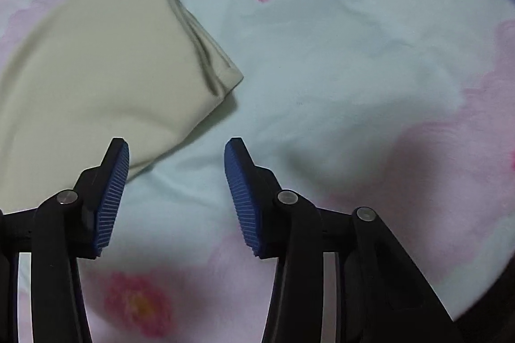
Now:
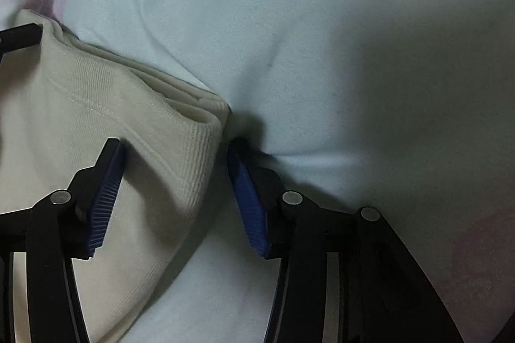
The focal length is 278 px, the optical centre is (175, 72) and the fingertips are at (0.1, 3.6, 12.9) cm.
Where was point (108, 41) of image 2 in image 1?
[204, 25]
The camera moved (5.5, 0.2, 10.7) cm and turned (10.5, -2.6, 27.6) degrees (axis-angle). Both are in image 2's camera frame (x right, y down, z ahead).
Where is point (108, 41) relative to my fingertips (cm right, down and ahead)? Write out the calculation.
In image 1: (204, 25)
Lens distortion: small
With the camera's turn undone = (204, 25) rotated by (-10.5, 2.6, -27.6) degrees = (203, 63)
Shift in x = 203 - 108 = 95 px
Pixels from centre = 203 - 175 = 28 px
Depth = (focal length · move right - pixels from centre · move ahead) / shift = (278 · 5.5 - 28 · 10.7) / 95 = (1529 - 299.6) / 95 = 1229.4 / 95 = 12.9 cm
Right of the camera = (x - centre x) · depth / focal length = (108 - 175) · 12.9 / 278 = -3.1 cm
Down from the camera = (y - centre y) · depth / focal length = (41 - 72) · 12.9 / 278 = -1.4 cm
Offset = (right, down, depth) - fingertips = (-3.1, -1.4, 12.9) - (0.1, 3.6, 12.9) = (-3.2, -5.0, 0.0) cm
Is that point where the fingertips would close? no
